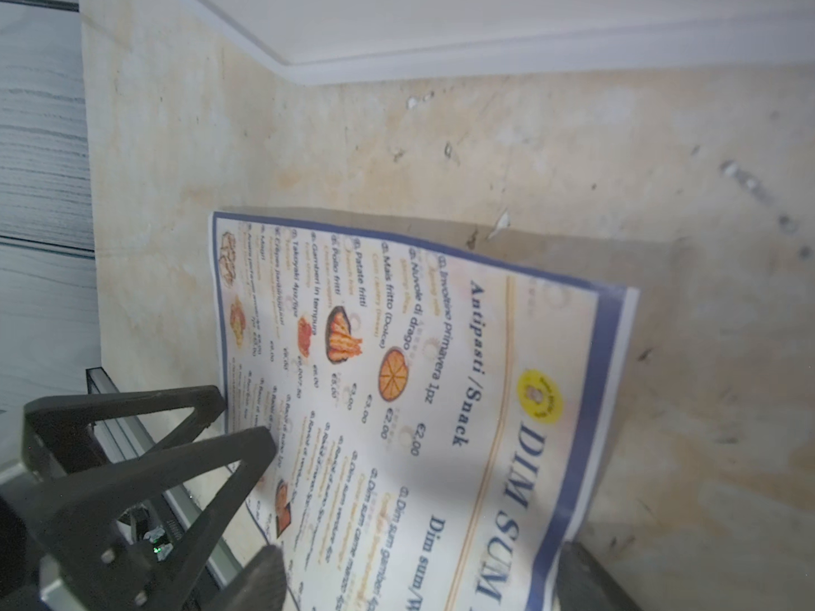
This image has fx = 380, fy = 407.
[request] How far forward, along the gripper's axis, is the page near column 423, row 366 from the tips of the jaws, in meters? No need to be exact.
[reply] About 0.04 metres.
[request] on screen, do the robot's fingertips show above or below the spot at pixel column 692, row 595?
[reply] Above.
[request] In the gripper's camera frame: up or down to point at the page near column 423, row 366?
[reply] Up.
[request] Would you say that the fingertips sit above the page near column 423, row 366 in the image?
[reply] No.
